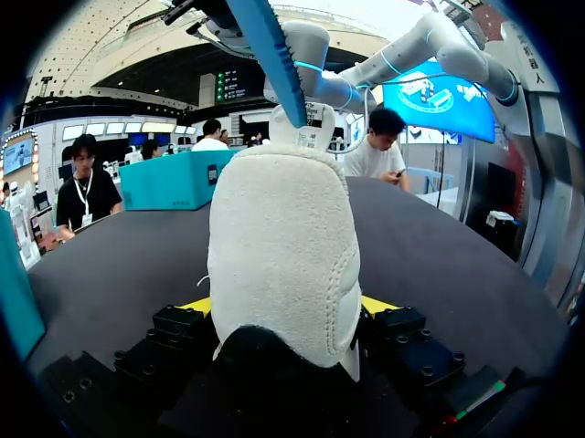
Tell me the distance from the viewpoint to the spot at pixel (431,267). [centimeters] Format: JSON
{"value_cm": 19.0}
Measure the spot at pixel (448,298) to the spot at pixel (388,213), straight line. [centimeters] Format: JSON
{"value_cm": 27.3}
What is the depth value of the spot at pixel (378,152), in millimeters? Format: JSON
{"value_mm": 1166}
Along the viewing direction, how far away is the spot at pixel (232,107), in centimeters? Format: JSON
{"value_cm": 610.8}
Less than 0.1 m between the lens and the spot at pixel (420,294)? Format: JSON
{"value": false}
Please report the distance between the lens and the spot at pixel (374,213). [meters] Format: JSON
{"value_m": 0.391}
